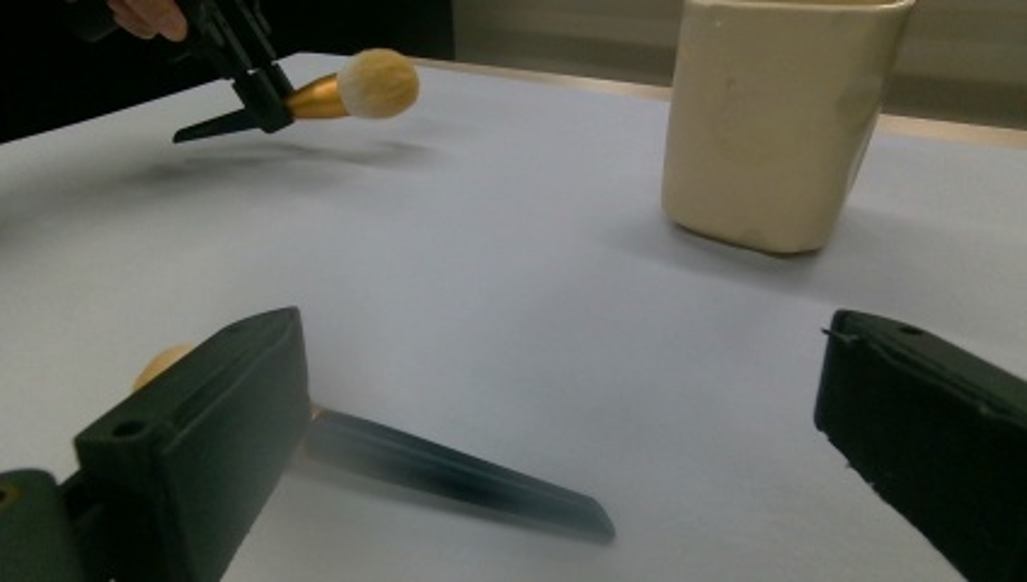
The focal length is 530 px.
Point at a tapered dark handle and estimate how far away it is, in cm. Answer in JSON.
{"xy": [357, 444], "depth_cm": 17.0}
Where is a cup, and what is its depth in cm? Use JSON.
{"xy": [785, 61], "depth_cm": 20.1}
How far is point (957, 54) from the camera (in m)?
1.149
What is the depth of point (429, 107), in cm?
45.6
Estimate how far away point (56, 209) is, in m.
0.345
